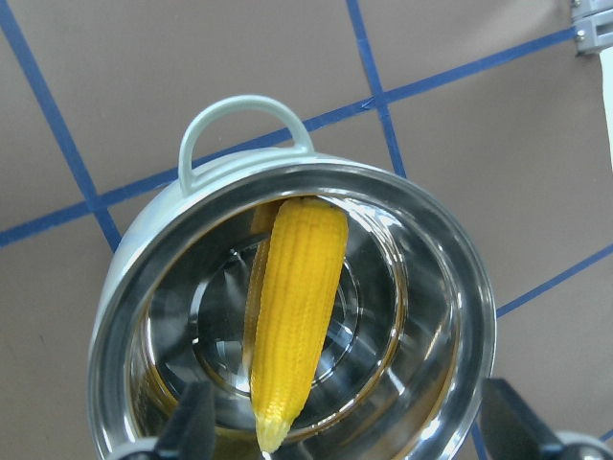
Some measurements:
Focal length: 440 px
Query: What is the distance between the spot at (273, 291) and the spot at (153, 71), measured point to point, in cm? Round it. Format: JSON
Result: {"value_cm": 18}
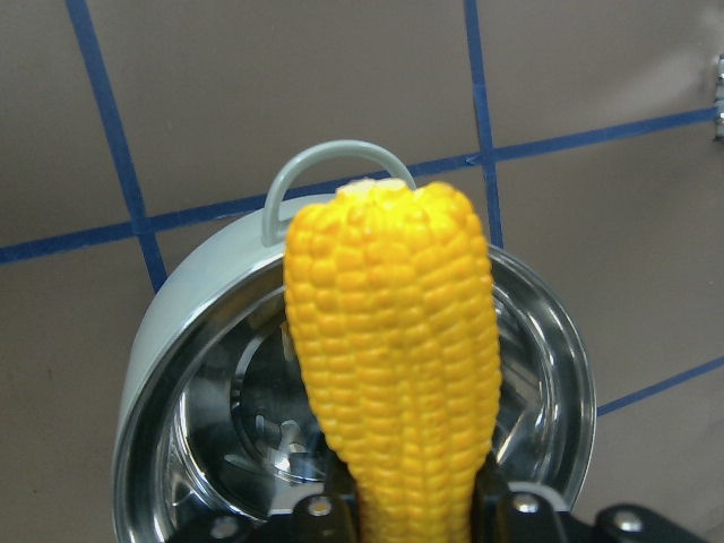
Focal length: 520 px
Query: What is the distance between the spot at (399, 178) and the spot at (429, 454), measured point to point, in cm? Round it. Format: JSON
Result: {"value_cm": 17}
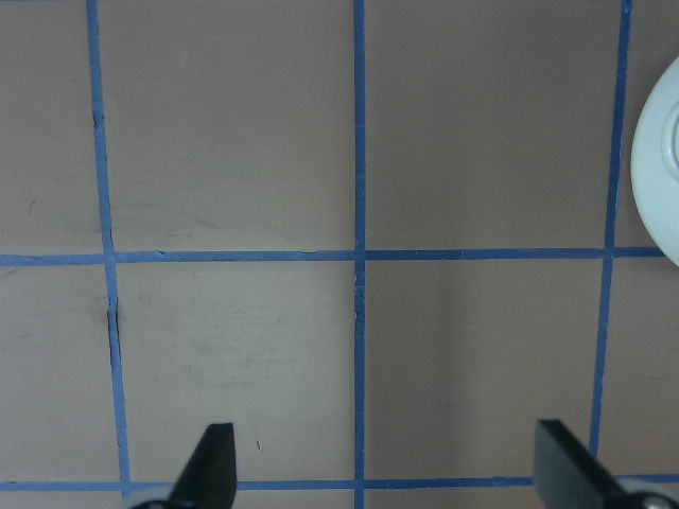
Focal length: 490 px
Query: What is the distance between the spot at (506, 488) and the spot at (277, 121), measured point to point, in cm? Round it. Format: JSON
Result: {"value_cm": 44}
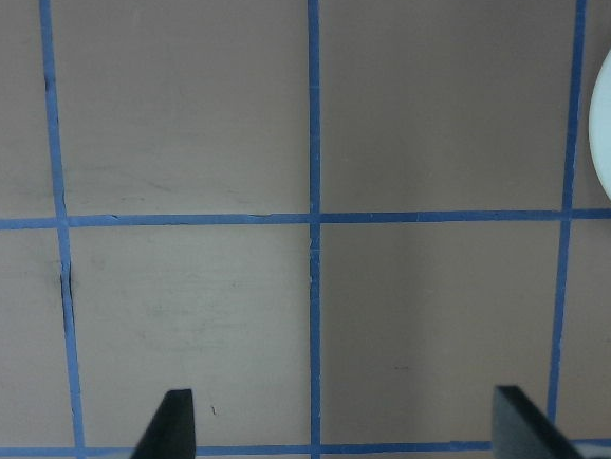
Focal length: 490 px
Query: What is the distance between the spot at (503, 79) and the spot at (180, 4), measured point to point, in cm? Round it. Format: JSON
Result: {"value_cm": 30}
